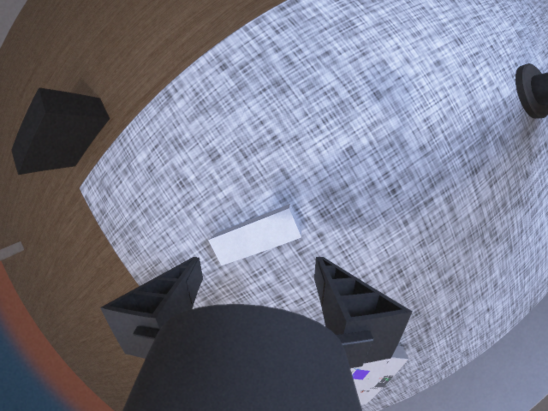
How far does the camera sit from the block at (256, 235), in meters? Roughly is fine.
0.26 m, roughly.
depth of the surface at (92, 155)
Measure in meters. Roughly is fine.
Around 1.32 m.
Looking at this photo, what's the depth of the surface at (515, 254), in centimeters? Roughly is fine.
Approximately 25 cm.
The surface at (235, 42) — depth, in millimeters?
240 mm.
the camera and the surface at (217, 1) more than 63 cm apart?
Yep
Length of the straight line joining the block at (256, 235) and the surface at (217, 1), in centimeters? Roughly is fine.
Looks like 149 cm.
